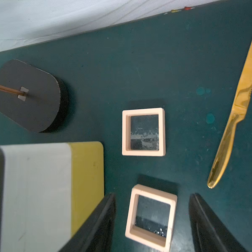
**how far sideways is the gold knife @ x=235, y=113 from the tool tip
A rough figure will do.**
13cm right, roughly.

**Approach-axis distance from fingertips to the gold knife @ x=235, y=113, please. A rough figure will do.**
About 13cm, forward only.

